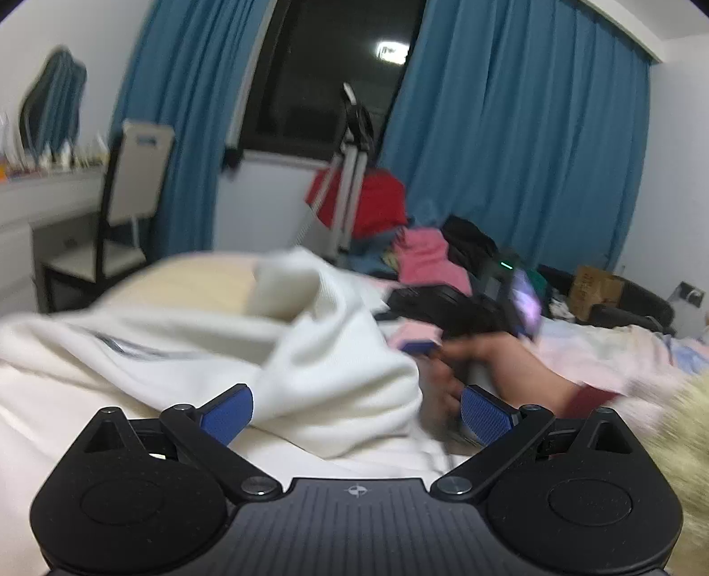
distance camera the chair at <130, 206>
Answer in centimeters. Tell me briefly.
The chair at <130, 206> sits 107.2 centimeters from the camera.

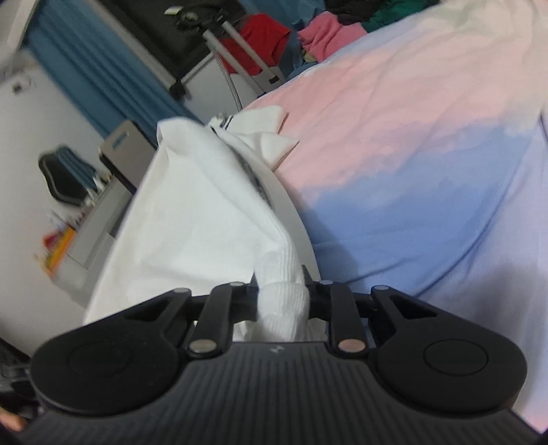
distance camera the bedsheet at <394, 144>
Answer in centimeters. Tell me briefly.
The bedsheet at <394, 144> sits 21.2 centimeters from the camera.

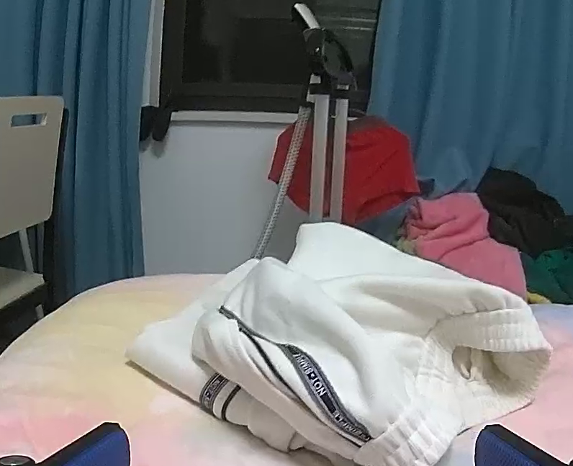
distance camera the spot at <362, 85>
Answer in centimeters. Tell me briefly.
The spot at <362, 85> sits 185.6 centimeters from the camera.

